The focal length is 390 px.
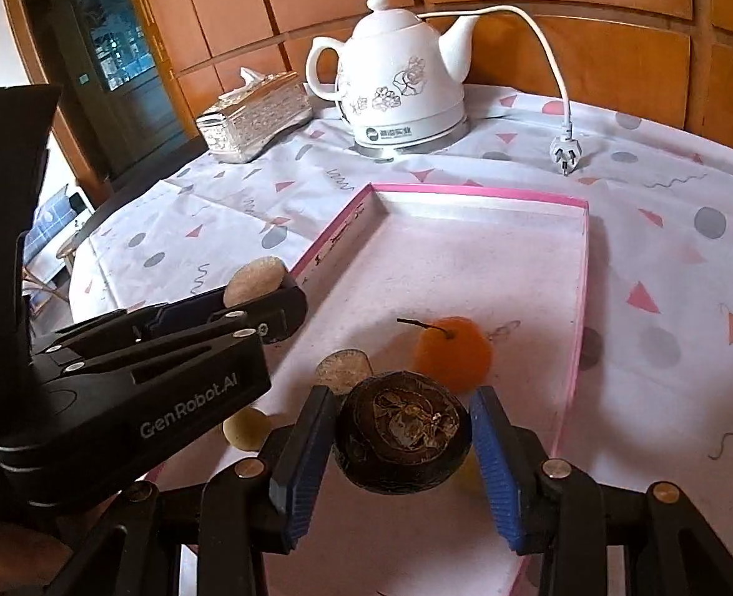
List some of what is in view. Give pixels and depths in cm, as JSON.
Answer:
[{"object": "dark brown wrinkled fruit", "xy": [403, 437], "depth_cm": 10.7}, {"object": "tan-topped fruit", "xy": [342, 372], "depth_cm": 19.5}]

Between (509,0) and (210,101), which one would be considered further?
(210,101)

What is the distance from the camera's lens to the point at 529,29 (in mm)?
351

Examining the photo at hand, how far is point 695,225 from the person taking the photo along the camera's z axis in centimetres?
22.3

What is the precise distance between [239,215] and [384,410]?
0.368 m

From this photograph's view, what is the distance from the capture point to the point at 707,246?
8.32 inches

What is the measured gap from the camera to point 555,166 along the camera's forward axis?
1.078ft

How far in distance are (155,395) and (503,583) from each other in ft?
0.494

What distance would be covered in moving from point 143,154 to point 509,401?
4335mm

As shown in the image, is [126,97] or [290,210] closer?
[290,210]

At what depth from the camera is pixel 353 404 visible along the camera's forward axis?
0.114 meters

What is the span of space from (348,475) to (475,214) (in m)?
0.235

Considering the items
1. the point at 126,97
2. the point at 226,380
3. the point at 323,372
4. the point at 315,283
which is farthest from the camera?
the point at 126,97

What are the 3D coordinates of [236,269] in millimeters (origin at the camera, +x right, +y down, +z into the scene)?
(-122, -26, 343)

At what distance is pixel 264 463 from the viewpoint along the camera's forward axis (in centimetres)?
8.1

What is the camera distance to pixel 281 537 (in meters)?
0.065

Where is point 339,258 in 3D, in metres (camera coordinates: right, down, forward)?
(-0.021, -0.030, 0.298)

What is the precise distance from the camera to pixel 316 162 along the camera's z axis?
0.456 metres
